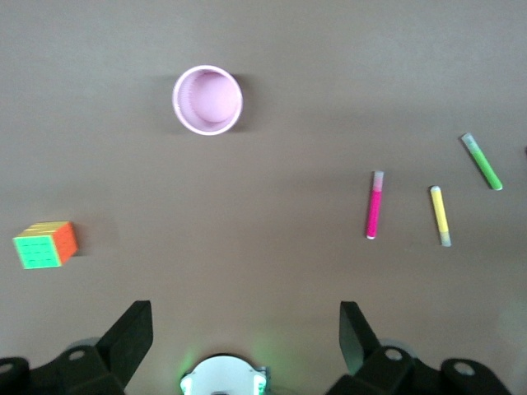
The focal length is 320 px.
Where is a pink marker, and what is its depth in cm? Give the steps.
Position in the image: (377, 176)
Edges: (370, 239), (379, 171)
Span in the image = √((379 − 370)² + (239 − 171)²) = 69 px
Physical span ≈ 13.0 cm
Depth = focal length × physical span ÷ span in the image = 320 × 13.0 ÷ 69 = 60.3 cm
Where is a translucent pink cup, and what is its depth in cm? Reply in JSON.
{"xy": [207, 99], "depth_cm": 50.9}
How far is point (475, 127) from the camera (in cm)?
55.5
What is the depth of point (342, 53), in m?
0.501
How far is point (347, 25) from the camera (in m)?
0.487
